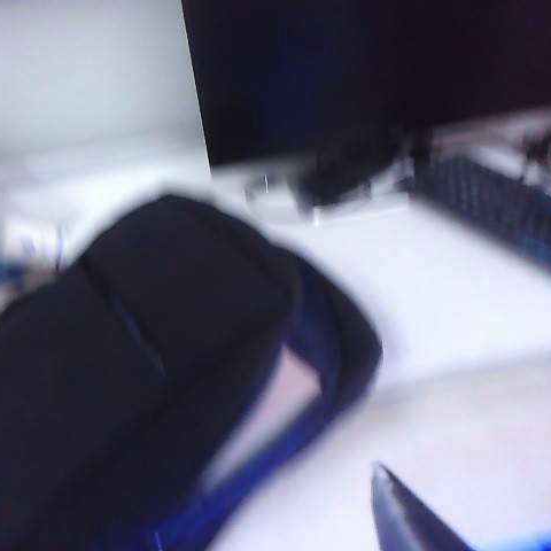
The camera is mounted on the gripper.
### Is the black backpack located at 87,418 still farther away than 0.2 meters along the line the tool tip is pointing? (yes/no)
Yes

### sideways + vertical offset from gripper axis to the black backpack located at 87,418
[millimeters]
The gripper should go 98 millimeters left and 213 millimeters down.

